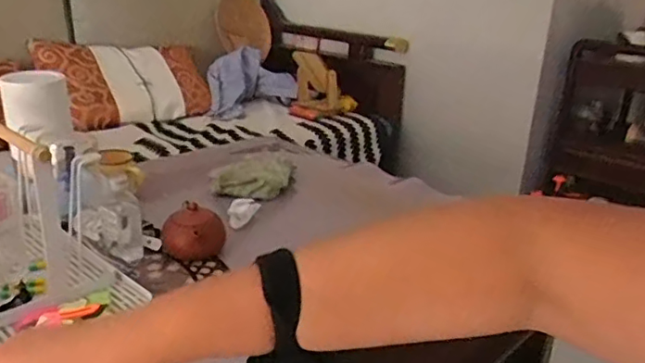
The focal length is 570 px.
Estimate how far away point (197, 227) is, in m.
0.76
